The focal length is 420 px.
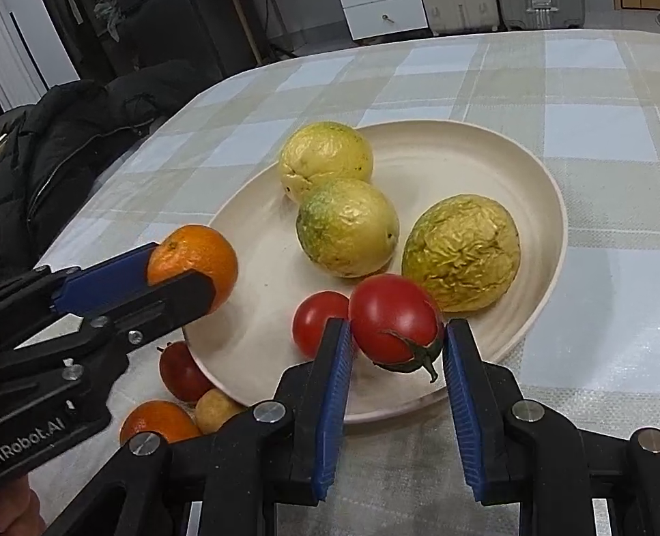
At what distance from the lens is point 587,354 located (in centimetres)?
14.1

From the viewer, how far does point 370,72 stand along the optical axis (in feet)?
1.330

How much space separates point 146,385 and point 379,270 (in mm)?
147

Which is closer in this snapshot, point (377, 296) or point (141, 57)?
point (377, 296)

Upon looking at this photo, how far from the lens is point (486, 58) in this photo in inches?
13.68

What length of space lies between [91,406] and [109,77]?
2.988 metres

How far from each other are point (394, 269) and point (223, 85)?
47.8cm

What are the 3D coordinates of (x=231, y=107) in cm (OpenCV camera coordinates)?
(-12.5, -19.0, 47.2)

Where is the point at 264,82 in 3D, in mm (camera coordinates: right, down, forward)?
(-90, -233, 495)

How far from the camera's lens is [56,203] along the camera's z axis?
644 millimetres

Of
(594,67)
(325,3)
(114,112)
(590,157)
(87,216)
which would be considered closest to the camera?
(590,157)

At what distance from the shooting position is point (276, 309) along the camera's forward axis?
215mm

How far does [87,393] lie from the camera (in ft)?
0.333

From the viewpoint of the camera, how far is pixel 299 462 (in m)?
0.071

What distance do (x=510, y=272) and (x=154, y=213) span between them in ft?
1.001

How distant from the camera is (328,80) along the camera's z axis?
0.423m

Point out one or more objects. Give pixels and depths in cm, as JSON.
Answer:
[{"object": "green stalk", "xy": [423, 354], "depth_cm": 11.0}]

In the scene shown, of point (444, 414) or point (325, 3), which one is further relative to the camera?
point (325, 3)
